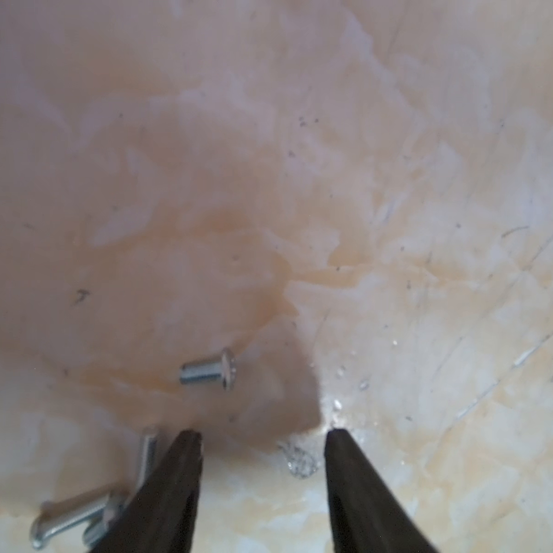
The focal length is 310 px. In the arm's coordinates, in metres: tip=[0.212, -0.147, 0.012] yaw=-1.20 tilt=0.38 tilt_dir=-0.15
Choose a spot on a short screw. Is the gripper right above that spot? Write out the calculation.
Short screw: pixel (208, 374)
Where the gripper would land: (257, 435)
Error right in the image ≈ -0.014 m
Error up in the image ≈ 0.021 m
Image right, in the arm's axes = (cos(yaw), sin(yaw)) = (cos(-1.20), sin(-1.20)) = (0.362, -0.932)
Image up, in the arm's axes = (-sin(yaw), cos(yaw)) = (0.932, 0.362)
Move = error right × image right + error up × image up = -0.014 × (0.362, -0.932) + 0.021 × (0.932, 0.362) = (0.015, 0.021) m
Target = tip + move = (0.212, -0.147) + (0.015, 0.021) = (0.227, -0.126) m
Distance to move = √(0.015² + 0.021²) = 0.026 m
Lined up (within 0.02 m)? 0.026 ≥ 0.02, so no
